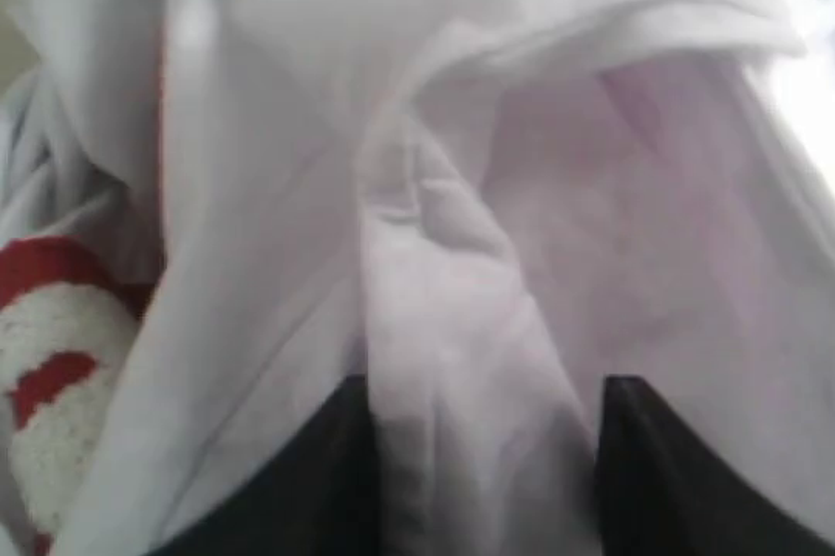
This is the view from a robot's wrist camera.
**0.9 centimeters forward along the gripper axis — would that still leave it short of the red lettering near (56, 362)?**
yes

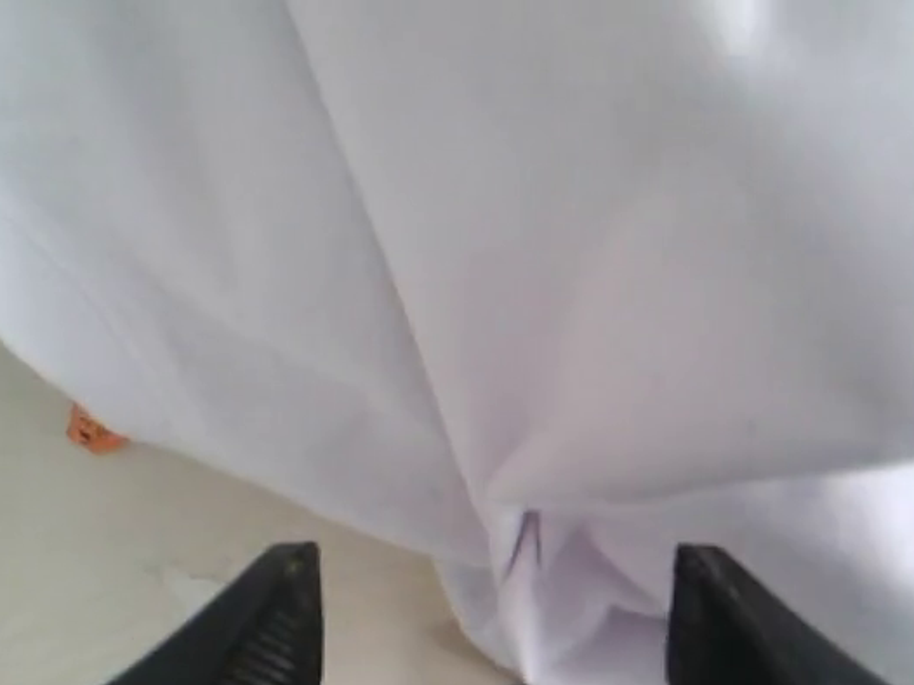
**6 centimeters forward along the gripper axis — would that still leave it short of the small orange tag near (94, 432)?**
yes

